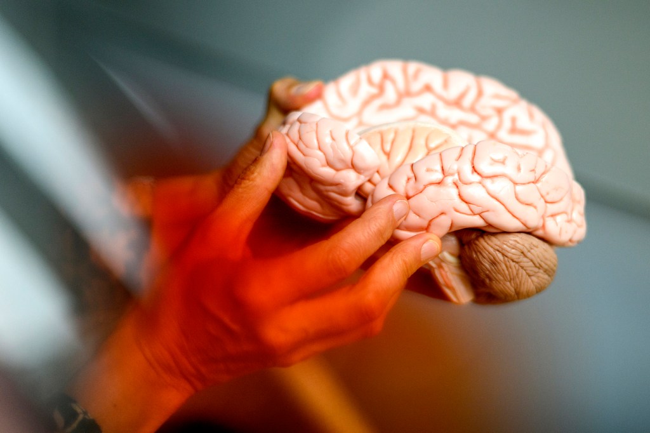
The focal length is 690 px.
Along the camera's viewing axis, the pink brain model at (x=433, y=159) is 32.5 centimeters out.
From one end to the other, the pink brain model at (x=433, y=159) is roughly 15.5 centimeters.
